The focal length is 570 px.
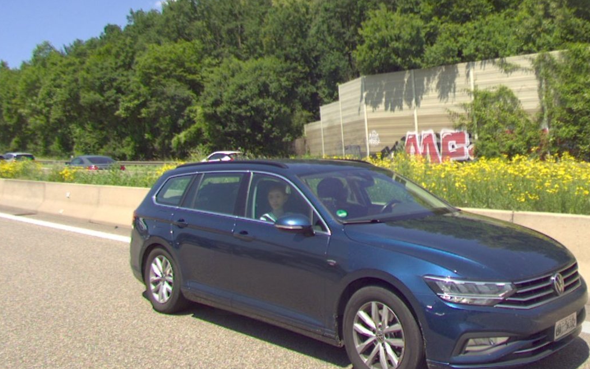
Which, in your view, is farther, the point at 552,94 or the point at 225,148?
the point at 225,148

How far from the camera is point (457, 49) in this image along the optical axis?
29643 millimetres

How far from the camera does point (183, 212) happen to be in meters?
5.55

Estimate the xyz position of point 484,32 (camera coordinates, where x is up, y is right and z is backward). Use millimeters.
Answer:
(7598, 9736, -28204)

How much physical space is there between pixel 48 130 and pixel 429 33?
65977 mm

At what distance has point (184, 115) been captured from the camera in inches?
2251

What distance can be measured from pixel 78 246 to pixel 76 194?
4669 mm

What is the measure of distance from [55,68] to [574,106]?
73.4 meters

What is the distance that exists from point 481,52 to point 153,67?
37.1 m

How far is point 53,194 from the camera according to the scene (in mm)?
16085

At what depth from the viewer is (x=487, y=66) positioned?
27.8 meters

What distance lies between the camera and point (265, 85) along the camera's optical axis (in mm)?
44547

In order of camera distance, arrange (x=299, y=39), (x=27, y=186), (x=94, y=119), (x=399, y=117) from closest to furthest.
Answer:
(x=27, y=186), (x=399, y=117), (x=299, y=39), (x=94, y=119)

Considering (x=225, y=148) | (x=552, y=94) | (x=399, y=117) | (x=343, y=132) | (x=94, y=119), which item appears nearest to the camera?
(x=552, y=94)

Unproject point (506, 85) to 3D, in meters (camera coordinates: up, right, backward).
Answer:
(4.74, 10.41, -27.05)

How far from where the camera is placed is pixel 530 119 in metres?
26.1

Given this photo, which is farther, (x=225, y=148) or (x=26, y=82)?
(x=26, y=82)

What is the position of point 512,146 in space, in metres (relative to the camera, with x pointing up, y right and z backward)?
(1.74, 10.49, -26.58)

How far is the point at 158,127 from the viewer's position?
5939 centimetres

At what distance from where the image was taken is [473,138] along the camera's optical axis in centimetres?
2874

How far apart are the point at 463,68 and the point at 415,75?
3.21 m

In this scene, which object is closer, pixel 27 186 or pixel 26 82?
pixel 27 186

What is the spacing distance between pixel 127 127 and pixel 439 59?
47.1m
